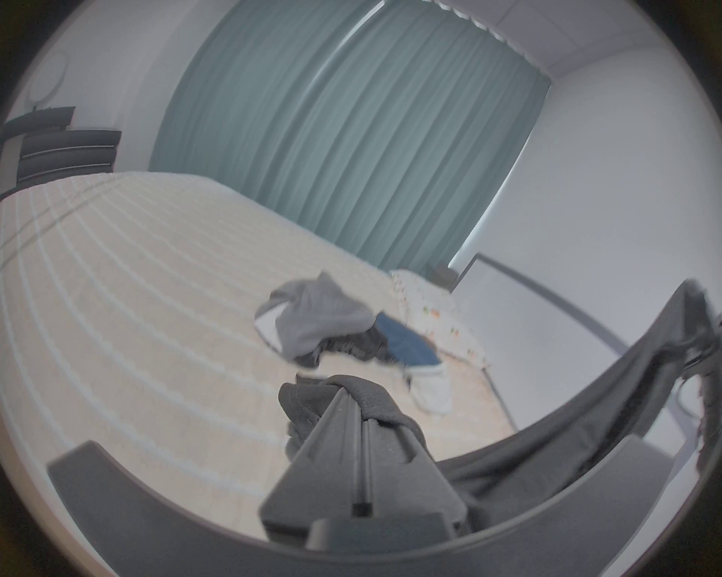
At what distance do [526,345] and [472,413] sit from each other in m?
0.349

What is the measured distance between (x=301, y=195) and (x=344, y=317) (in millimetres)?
1358

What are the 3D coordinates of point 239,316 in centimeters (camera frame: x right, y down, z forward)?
(-25.3, 6.0, 36.6)

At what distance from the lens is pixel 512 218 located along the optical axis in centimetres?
100.6

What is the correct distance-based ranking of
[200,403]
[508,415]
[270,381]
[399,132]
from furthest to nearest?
[399,132] > [508,415] > [270,381] > [200,403]

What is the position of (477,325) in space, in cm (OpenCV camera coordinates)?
(59.1, 18.9, 88.2)

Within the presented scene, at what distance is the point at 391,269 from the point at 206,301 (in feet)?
4.716

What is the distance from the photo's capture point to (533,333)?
57.5 centimetres

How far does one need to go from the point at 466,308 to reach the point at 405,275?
1.328 feet

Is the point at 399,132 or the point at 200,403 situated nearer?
the point at 200,403

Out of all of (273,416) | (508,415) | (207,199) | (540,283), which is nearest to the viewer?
(273,416)

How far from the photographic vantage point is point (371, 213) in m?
1.438

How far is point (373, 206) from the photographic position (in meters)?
1.415

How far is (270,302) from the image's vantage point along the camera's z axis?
1.393 ft

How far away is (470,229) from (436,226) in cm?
30.1

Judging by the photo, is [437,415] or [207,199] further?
[207,199]

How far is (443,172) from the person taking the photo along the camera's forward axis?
128.4cm

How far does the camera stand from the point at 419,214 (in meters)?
1.440

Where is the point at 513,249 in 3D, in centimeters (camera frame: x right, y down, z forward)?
(84.8, -21.3, 90.1)

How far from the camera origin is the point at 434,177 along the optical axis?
1309 millimetres

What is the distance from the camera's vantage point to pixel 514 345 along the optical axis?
629 millimetres

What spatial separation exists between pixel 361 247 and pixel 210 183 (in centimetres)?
121.3

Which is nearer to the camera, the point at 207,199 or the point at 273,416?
the point at 273,416
